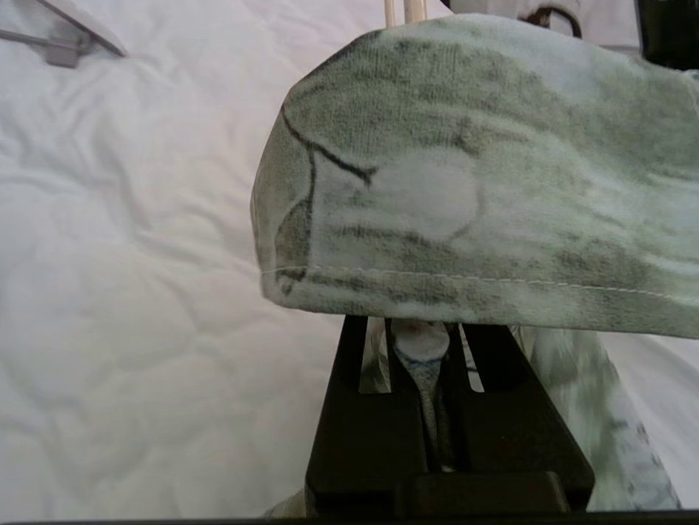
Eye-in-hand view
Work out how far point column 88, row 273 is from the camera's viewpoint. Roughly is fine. 39 centimeters.
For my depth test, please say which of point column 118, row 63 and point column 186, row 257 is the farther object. Point column 118, row 63.
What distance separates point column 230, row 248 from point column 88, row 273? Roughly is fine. 11 centimeters.
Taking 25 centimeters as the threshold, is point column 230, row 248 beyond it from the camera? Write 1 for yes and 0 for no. 1
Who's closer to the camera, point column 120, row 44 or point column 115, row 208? Point column 115, row 208.
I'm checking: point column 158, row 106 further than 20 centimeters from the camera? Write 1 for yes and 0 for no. 1
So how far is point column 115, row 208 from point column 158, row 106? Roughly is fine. 14 centimeters.
